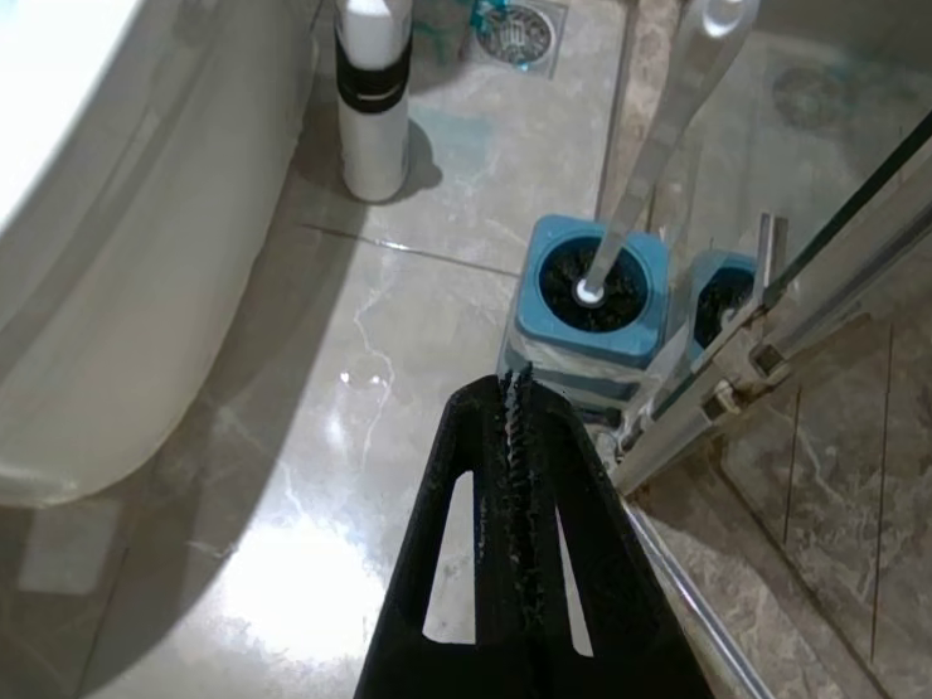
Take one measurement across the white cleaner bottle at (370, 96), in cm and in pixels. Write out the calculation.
True size ≈ 5.5 cm
Edges: (339, 96), (407, 96)
Apparent size = 407 − 339 = 68 px
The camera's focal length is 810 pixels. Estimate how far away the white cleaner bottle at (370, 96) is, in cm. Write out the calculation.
Distance = focal length × true size ÷ apparent size = 810 × 5.5 ÷ 68 = 65.5 cm
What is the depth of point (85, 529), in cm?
68.0
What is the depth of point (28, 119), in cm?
32.5
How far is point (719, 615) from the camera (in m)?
0.627
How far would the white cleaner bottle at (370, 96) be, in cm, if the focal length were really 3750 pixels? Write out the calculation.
Distance = focal length × true size ÷ apparent size = 3750 × 5.5 ÷ 68 = 303.3 cm
